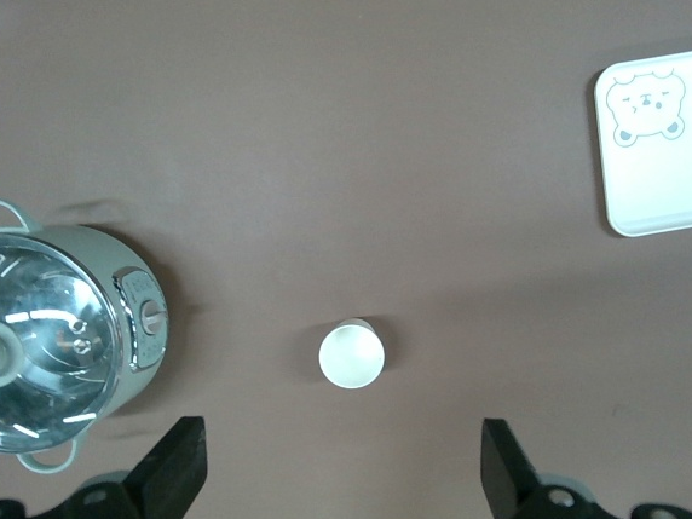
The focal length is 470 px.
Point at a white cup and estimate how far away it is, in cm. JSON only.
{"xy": [351, 355], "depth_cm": 55.3}
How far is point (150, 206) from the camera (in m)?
0.615
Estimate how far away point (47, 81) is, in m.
0.596
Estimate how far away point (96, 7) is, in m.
0.587
